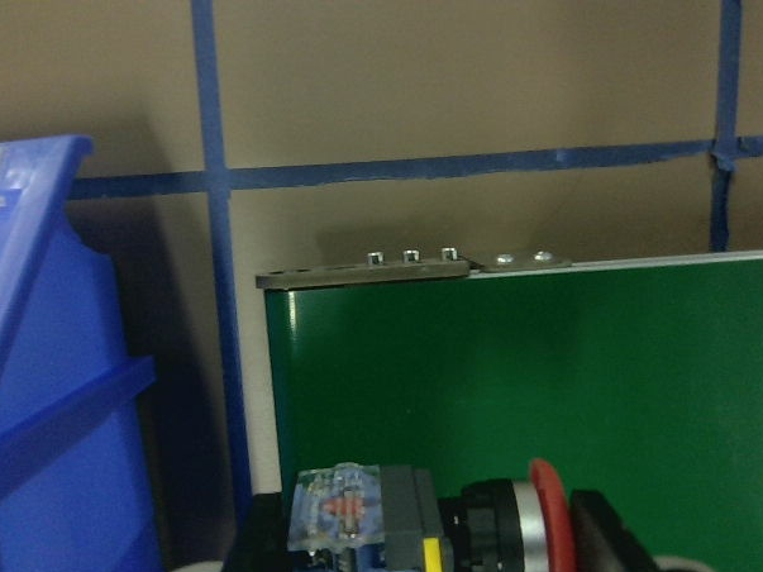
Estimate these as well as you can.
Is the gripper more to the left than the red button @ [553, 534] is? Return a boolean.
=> true
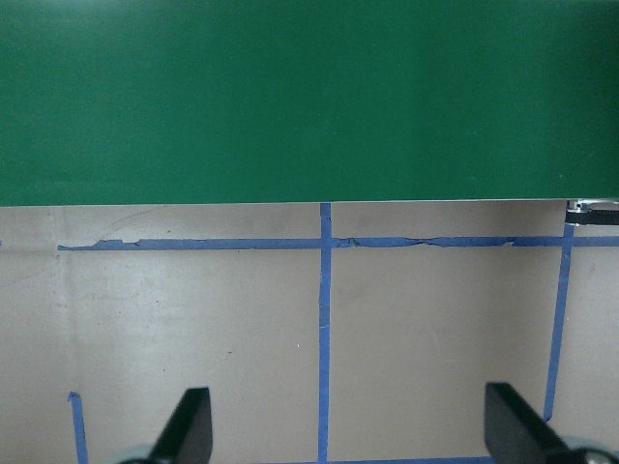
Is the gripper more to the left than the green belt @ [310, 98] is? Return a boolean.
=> false
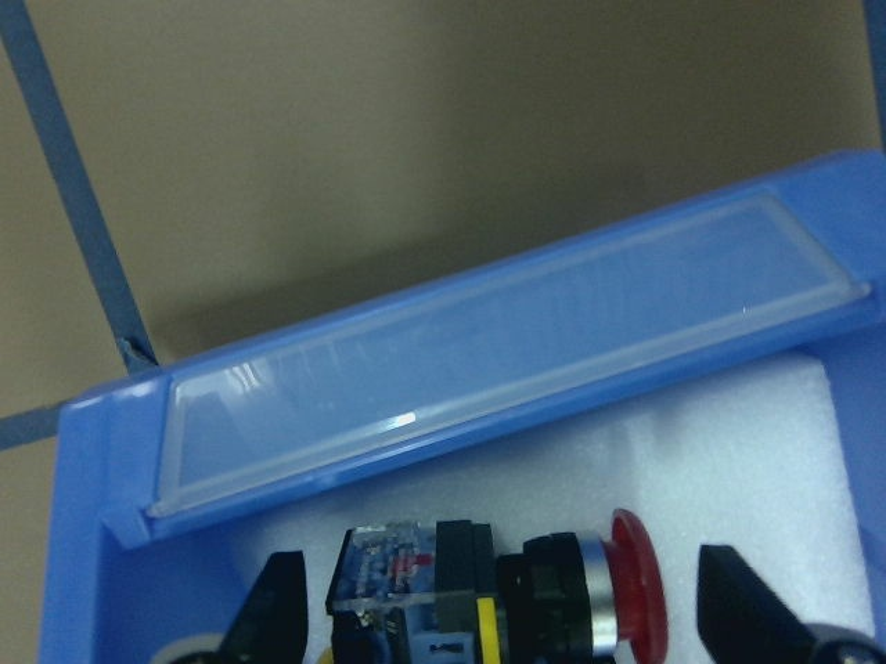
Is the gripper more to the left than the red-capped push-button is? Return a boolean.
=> true
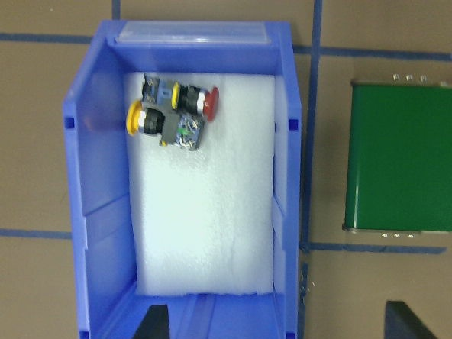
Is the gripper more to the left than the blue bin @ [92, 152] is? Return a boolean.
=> false
